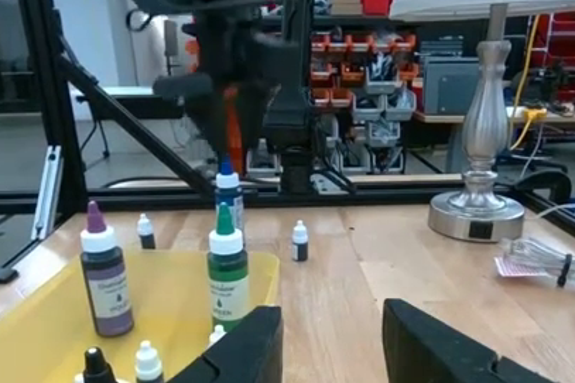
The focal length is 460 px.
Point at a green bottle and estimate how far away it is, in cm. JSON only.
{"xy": [228, 257], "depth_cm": 36.4}
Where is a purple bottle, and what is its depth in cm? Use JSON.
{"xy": [103, 255], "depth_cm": 37.5}
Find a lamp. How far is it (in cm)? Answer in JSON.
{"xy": [473, 215], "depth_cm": 59.3}
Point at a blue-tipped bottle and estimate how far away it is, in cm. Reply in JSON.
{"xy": [228, 191], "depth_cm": 41.7}
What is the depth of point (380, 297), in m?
0.467
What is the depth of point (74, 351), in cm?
38.4
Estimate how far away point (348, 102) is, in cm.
218.8
